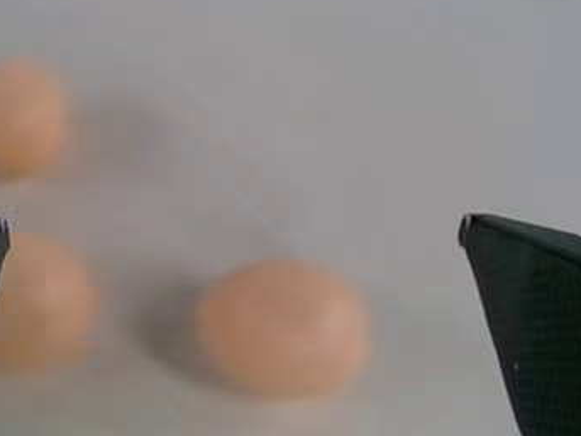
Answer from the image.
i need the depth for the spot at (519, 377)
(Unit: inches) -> 3.6 inches
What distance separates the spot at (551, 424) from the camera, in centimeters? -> 8.5 centimeters
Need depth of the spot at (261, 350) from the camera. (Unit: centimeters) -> 16.8 centimeters
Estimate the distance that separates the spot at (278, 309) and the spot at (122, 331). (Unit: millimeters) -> 45 millimeters
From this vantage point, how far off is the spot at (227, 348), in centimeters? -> 17.1 centimeters
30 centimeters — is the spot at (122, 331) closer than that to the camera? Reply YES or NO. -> YES
